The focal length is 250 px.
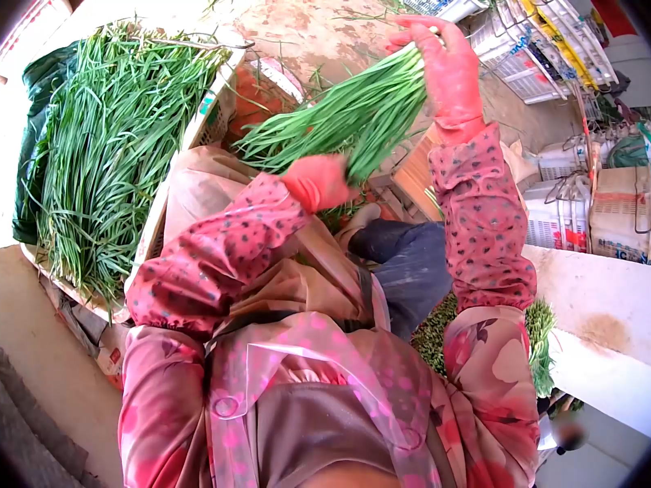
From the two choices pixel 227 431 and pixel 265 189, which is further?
pixel 265 189

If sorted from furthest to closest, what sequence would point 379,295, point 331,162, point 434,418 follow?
point 379,295 → point 331,162 → point 434,418

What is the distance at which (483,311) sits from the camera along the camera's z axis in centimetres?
24.3

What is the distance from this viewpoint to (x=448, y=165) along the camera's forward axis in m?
0.23

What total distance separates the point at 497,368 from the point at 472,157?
20.9 cm

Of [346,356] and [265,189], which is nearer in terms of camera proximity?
[346,356]

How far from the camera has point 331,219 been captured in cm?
84.3

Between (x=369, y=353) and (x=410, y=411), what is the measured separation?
0.265ft

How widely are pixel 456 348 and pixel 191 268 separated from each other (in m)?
0.32

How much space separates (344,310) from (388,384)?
171 mm

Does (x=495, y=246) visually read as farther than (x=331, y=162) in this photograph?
No

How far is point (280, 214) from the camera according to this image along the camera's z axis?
10.52 inches

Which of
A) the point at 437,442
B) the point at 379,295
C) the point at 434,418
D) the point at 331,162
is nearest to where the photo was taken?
the point at 437,442

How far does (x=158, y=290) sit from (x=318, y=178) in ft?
0.75

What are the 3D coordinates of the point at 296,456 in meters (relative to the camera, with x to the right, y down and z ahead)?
(-0.021, 0.158, 0.135)

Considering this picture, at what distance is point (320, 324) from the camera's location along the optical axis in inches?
8.73

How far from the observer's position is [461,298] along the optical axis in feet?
0.91

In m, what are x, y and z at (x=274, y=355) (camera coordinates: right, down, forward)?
(-0.045, 0.098, 0.202)

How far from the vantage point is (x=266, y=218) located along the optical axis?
0.876ft

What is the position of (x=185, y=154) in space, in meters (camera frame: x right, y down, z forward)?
(-0.235, -0.150, 0.352)

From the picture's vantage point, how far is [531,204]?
110.6 centimetres

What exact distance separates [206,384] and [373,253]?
55.9 centimetres

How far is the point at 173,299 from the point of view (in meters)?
0.21
